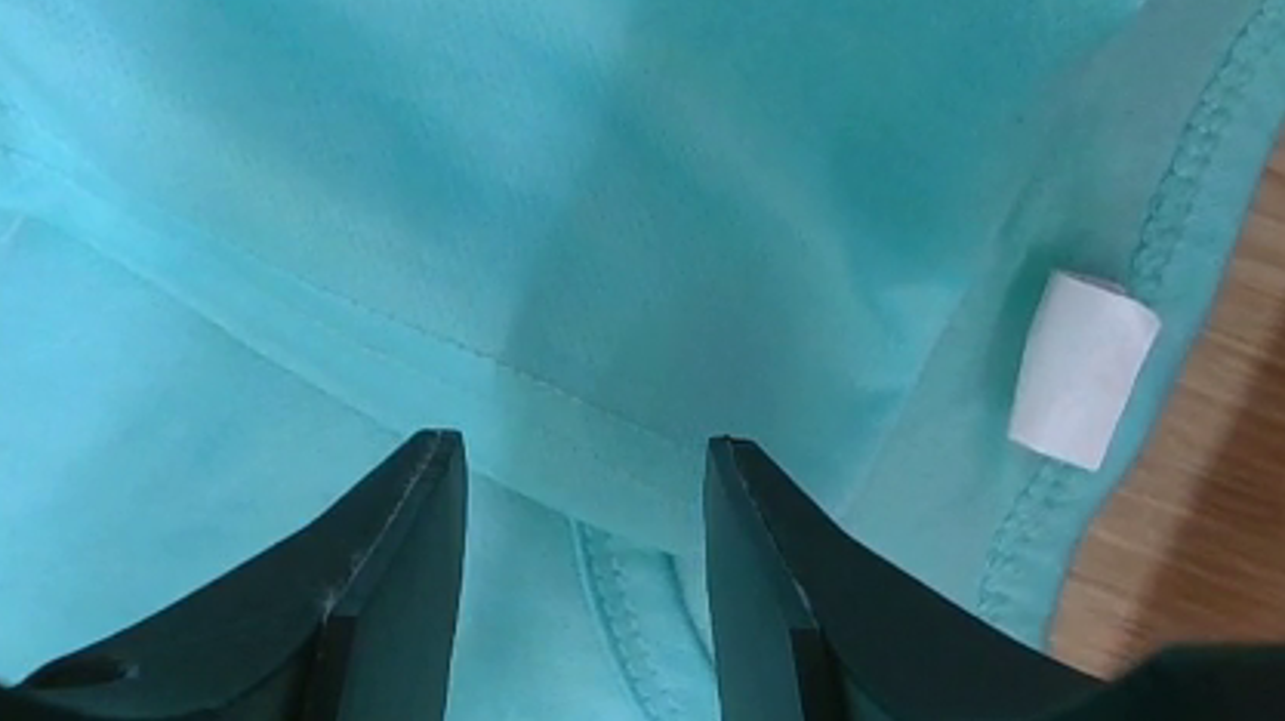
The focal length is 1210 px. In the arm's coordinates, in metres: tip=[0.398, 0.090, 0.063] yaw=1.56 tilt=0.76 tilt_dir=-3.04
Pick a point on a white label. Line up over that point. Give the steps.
White label: at (1073, 362)
Spot straight below the gripper: (597, 421)
Gap right in the image ≈ 0.065 m
Gap up in the image ≈ 0.012 m
Image right, in the arm's axes = (cos(yaw), sin(yaw)) = (cos(1.56), sin(1.56)) = (0.011, 1.000)
Image up, in the arm's axes = (-sin(yaw), cos(yaw)) = (-1.000, 0.011)
Move = gap right * image right + gap up * image up = 0.065 * (0.011, 1.000) + 0.012 * (-1.000, 0.011) = (-0.011, 0.065) m
New position = tip + move = (0.398, 0.090) + (-0.011, 0.065) = (0.387, 0.155) m
Distance to move = sqrt((-0.011)^2 + 0.065^2) = 0.066 m
Lined up before moving (within 0.02 m)? 0.066 >= 0.02, so no
